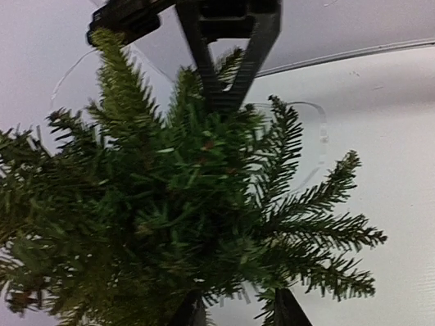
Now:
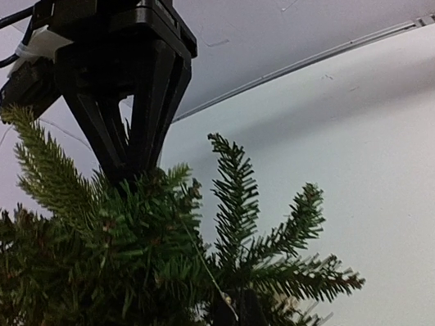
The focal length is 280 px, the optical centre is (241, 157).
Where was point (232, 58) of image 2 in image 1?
hidden
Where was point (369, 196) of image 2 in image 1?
[379, 184]
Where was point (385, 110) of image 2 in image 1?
[403, 112]
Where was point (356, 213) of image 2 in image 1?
[365, 196]
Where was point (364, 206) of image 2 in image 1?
[374, 191]
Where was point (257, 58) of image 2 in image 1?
[292, 45]
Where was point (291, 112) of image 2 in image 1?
[317, 99]
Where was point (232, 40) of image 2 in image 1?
hidden
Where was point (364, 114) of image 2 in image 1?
[383, 111]
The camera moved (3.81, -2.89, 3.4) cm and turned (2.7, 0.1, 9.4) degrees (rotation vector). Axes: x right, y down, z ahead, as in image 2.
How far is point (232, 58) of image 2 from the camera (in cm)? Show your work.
Match in image 1: hidden, so can't triangulate
Depth ≈ 54.5 cm
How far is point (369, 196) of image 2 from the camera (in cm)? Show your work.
Match in image 1: (379, 184)
Lens distortion: too large to triangulate
Depth ≈ 34.1 cm
